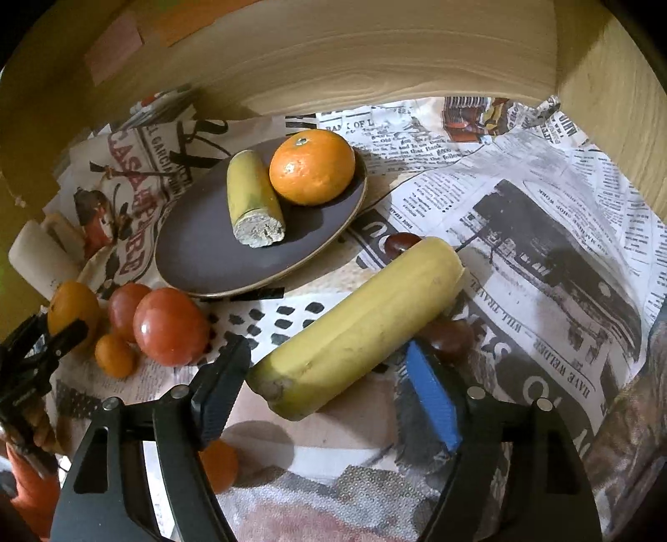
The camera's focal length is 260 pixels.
closer to camera: the point at (245, 296) or the small mandarin located at (219, 465)?
the small mandarin located at (219, 465)
Estimate the real-world distance between the point at (236, 131) and the point at (237, 144). Answer in cm.
1.8 cm
For this image, is the wooden wall located at (334, 54) less than 50 cm away from the camera? (Y/N)
Y
